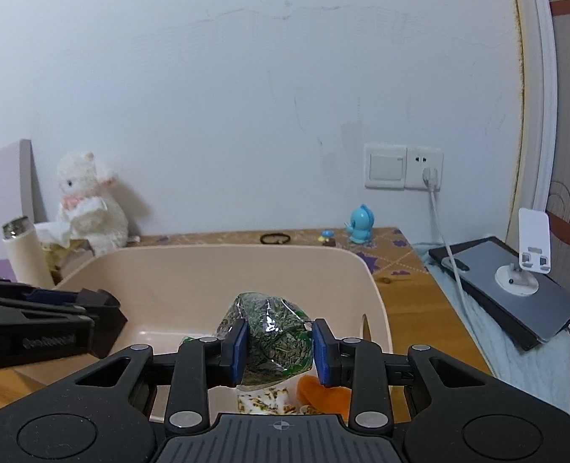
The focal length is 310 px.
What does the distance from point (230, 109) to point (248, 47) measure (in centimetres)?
12.8

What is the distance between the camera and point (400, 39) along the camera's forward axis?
0.506m

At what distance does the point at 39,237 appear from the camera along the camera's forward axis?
450mm

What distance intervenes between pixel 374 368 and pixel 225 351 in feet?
0.159

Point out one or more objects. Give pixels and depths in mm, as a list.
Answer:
- white packet (262,404): 241 mm
- phone stand (513,289): 461 mm

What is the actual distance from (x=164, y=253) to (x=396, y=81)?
521 mm

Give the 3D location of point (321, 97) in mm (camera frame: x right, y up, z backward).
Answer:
(69, 257, -561)

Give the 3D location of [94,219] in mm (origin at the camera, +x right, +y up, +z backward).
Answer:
(-368, 28, -529)

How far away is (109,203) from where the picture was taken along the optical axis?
0.569 metres

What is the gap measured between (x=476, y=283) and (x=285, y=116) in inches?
18.80

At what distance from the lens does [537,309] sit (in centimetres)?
40.8

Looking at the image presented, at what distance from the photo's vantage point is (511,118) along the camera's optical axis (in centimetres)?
55.1

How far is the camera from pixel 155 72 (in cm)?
53.5

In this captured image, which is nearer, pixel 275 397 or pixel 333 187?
pixel 275 397

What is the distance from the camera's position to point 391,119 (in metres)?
0.574

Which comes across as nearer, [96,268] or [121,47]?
[96,268]

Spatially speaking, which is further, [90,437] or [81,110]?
[81,110]

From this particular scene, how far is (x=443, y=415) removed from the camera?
0.052m
